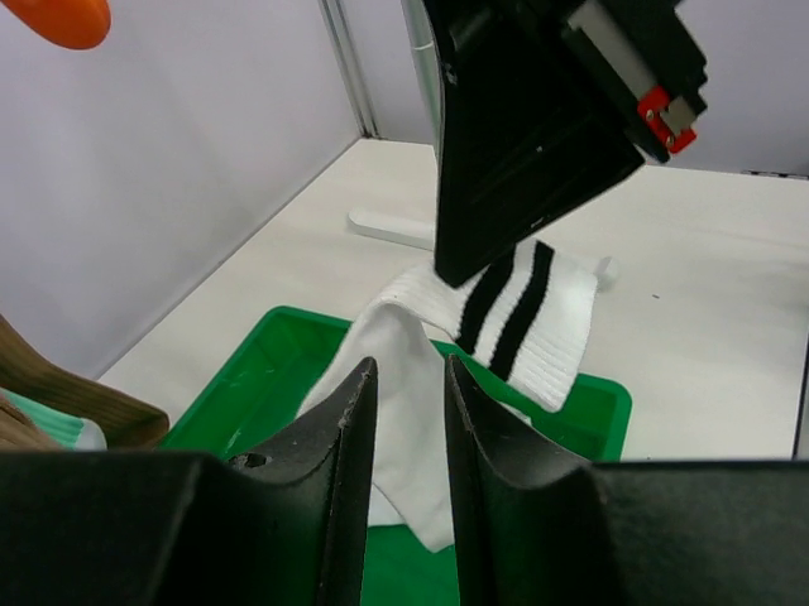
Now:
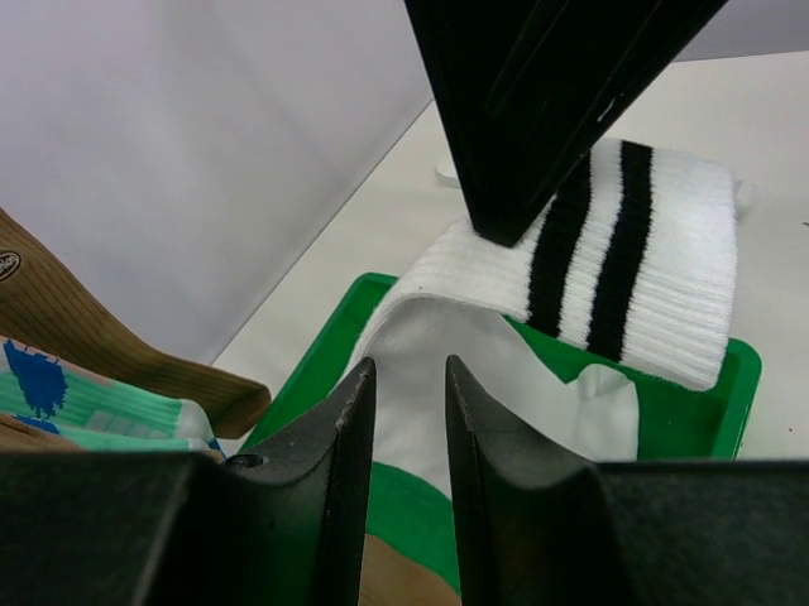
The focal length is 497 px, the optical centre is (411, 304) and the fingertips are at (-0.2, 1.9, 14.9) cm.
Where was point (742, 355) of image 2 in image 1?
[618, 394]
